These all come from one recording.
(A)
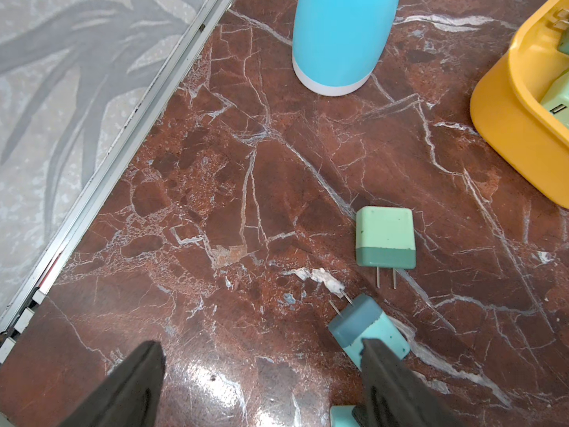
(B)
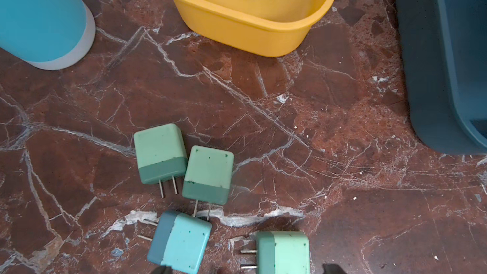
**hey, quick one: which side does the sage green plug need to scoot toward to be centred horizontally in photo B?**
Right.

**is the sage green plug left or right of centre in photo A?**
Right.

